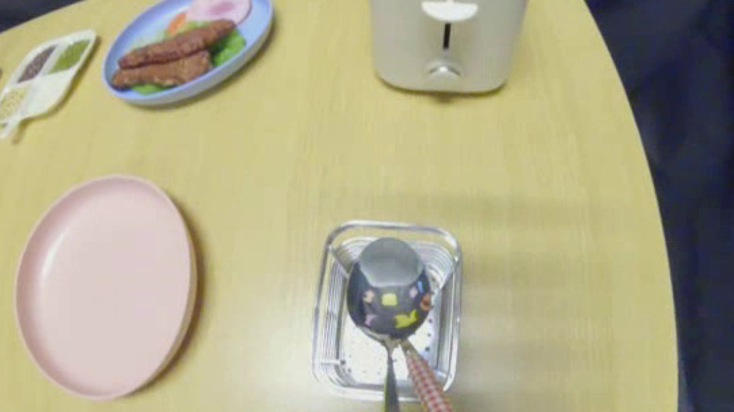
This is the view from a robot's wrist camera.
Q1. What's the distance from my viewpoint to the point at (691, 166)? In millimetres, please.
A1. 683

Q2. What's the distance from my viewpoint to the point at (297, 363)? In millimetres, please.
A2. 293

Q3. What's the distance from my viewpoint to the point at (403, 111)? In millimetres, please.
A3. 387

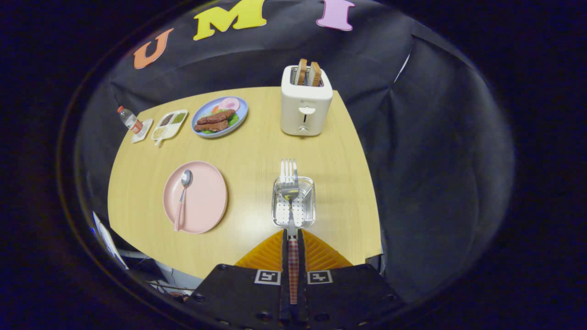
Q4. What's the distance from my viewpoint to the point at (188, 148)? In millimetres, please.
A4. 371

Q5. What's the distance from my viewpoint to the point at (182, 214)? In millimetres, please.
A5. 272

Q6. What's the distance from my viewpoint to the point at (216, 178)? In millimetres, please.
A6. 329

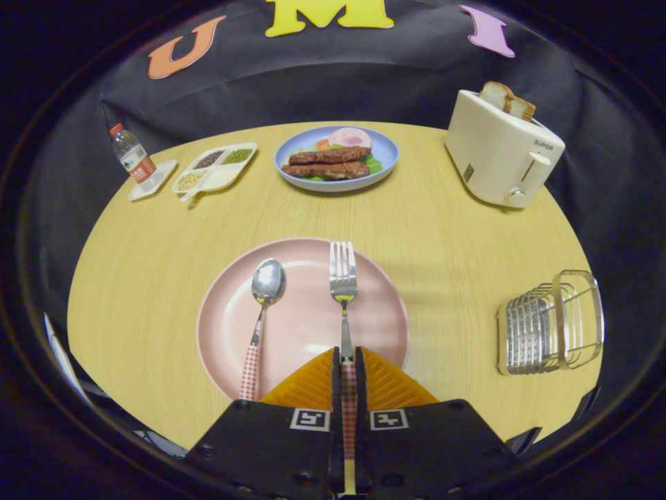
Q7. What's the distance from my viewpoint to the point at (488, 397)? In millimetres, please.
A7. 133

Q8. What's the distance from my viewpoint to the point at (505, 269)? In millimetres, please.
A8. 223

Q9. What's the distance from my viewpoint to the point at (284, 101)? In millimetres, please.
A9. 469

